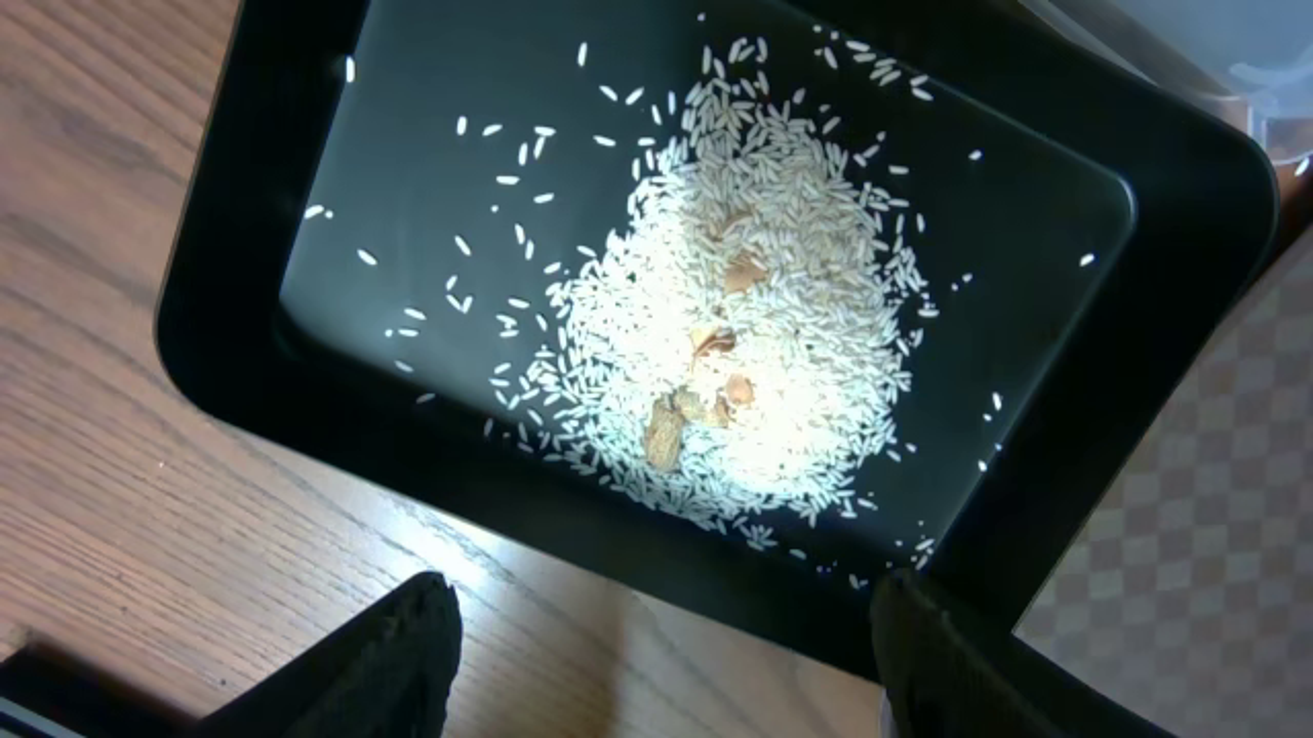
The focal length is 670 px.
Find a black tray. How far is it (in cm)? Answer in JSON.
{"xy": [208, 290], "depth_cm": 19.7}
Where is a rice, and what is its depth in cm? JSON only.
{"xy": [760, 349], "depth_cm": 22.5}
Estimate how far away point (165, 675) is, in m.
0.26
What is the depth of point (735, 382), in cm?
22.8
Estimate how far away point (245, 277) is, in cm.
20.9
